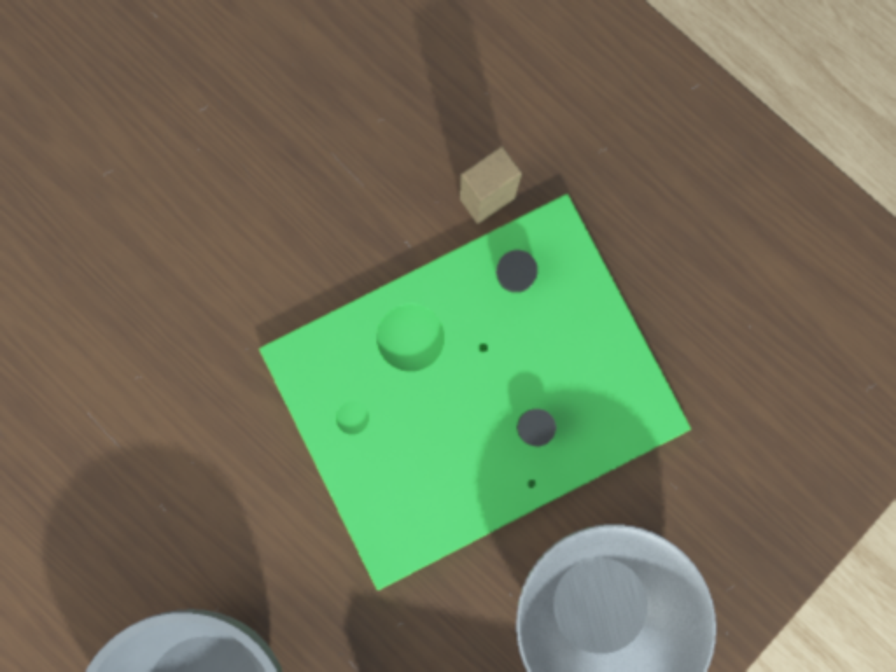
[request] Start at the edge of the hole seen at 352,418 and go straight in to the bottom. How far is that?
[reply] 3 mm.
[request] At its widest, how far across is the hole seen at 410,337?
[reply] 40 mm.
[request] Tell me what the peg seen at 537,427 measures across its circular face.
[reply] 22 mm.
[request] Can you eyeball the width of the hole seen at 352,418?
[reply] 20 mm.
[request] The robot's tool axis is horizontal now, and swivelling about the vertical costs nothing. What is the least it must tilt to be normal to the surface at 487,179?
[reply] 89 deg.
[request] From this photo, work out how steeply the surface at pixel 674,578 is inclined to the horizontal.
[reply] 62 deg.
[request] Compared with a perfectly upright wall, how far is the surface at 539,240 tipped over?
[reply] 90 deg.
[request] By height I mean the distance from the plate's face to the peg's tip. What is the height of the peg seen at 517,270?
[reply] 11 mm.
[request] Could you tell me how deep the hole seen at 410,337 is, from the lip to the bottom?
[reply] 6 mm.
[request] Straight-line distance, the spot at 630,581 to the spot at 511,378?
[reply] 136 mm.
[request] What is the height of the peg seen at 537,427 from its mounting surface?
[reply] 13 mm.
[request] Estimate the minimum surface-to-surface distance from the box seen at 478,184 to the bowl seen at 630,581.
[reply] 184 mm.
